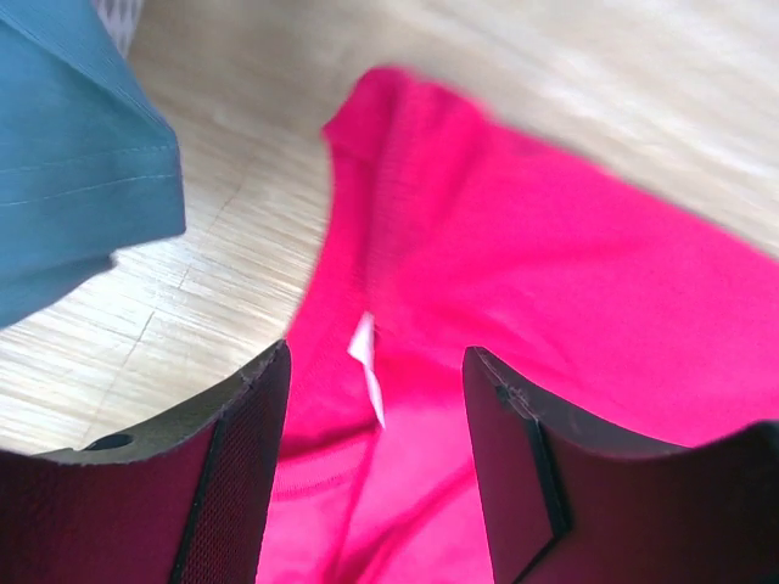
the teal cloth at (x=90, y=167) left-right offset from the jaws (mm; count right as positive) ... -58
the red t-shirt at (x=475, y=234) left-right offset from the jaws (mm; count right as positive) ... +38
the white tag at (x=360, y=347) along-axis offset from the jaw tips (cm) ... 3.5
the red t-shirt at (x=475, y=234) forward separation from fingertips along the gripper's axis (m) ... 0.060
